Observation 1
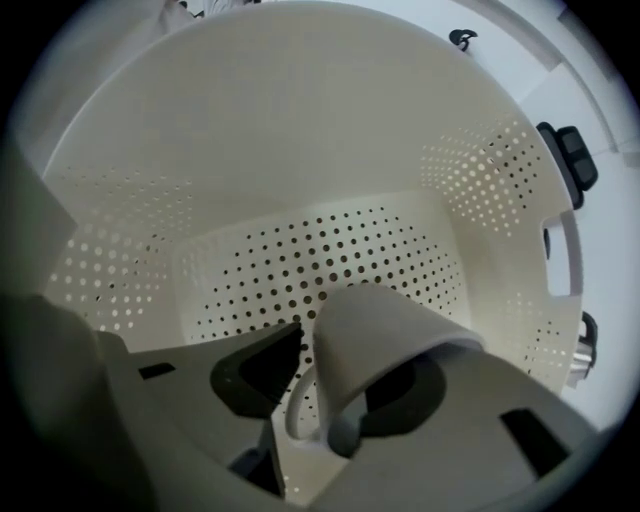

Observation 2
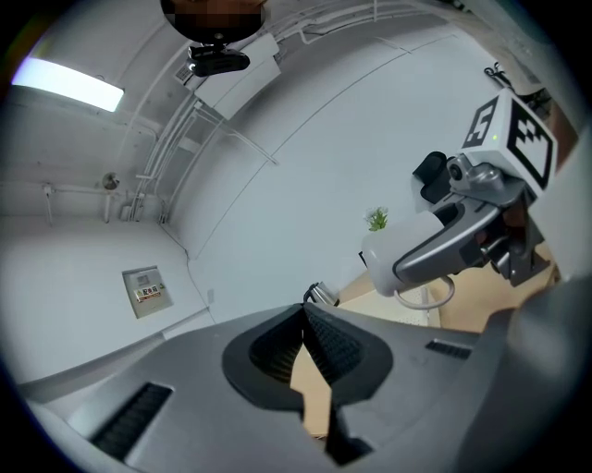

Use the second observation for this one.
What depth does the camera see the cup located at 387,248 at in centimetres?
13.3
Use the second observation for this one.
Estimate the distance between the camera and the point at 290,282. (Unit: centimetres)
124.2
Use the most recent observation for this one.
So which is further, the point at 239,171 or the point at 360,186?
point at 239,171
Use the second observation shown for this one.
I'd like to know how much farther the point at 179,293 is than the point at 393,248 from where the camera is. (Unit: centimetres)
116.8
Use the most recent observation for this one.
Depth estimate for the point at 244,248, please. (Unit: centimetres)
137.5
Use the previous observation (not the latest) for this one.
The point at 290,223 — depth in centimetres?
16.2
